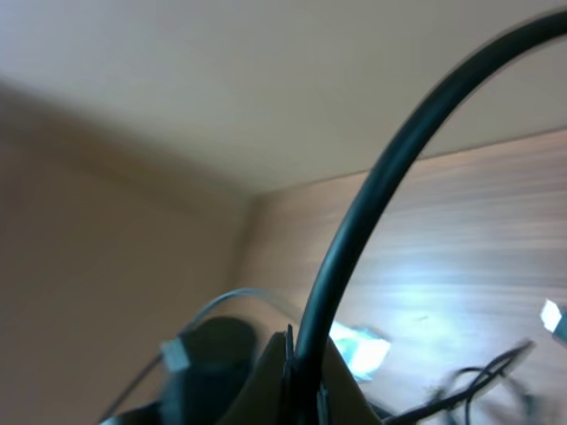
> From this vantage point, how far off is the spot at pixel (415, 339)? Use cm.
59.8
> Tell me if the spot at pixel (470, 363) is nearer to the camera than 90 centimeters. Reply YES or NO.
YES
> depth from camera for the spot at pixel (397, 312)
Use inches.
25.3
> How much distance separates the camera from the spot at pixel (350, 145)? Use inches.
30.0
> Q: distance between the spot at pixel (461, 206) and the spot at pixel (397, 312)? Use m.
0.209
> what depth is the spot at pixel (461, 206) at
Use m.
0.621
